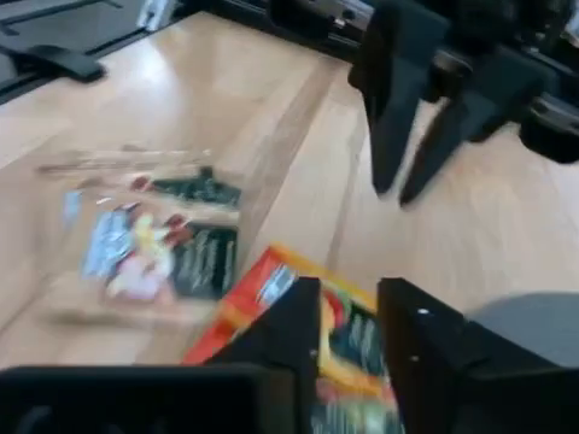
Identify whichever of the surface at (477, 18) and the surface at (274, 321) lies farther from the camera. surface at (477, 18)
Now determine: the surface at (167, 57) or the surface at (551, 88), which is farther from the camera? surface at (167, 57)
Would you say the surface at (417, 283) or the surface at (405, 292) is farther from the camera? surface at (417, 283)
Please report the distance between the lens and the surface at (138, 117). Use cm. Number only. 28
distance the surface at (417, 283) and the surface at (551, 88)
Use cm. Number only. 12
Find the distance between the surface at (167, 57) and the surface at (405, 292). Use cm. Number only. 35
Estimate the true distance between the surface at (138, 117) and the surface at (274, 321). Use cm. Number only. 25
